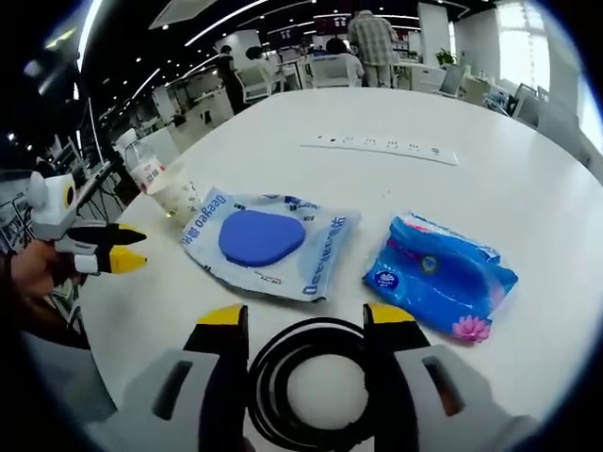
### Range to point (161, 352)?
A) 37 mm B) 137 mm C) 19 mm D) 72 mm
B) 137 mm

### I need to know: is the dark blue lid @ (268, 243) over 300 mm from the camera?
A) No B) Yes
A) No

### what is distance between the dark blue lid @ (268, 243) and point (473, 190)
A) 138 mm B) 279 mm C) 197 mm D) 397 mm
B) 279 mm

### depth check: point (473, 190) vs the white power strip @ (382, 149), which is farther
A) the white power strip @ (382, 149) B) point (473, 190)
A) the white power strip @ (382, 149)

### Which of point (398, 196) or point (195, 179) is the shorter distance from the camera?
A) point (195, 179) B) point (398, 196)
B) point (398, 196)

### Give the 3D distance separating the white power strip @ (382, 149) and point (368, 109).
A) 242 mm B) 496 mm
A) 242 mm

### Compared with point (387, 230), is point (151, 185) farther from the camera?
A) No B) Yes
B) Yes

